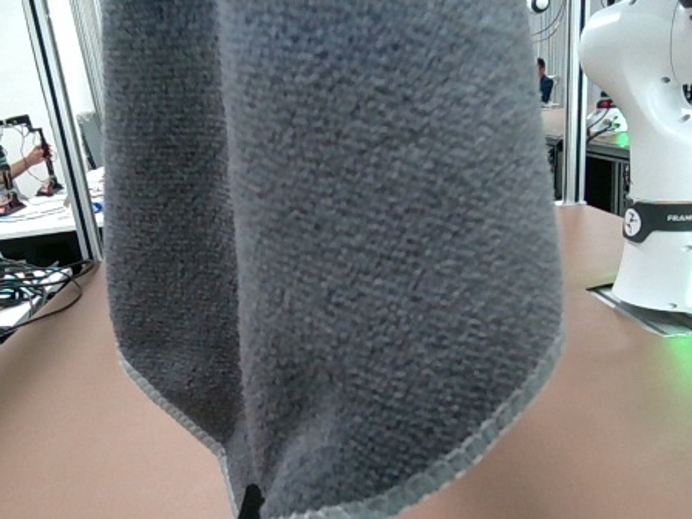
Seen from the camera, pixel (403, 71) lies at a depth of 0.10 meters.
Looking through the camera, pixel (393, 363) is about 0.10 meters away.
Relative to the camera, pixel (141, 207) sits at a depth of 0.15 meters.
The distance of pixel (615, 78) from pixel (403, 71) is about 0.79 meters.
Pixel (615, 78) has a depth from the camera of 0.79 meters.
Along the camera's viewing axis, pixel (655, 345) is 0.73 meters out.
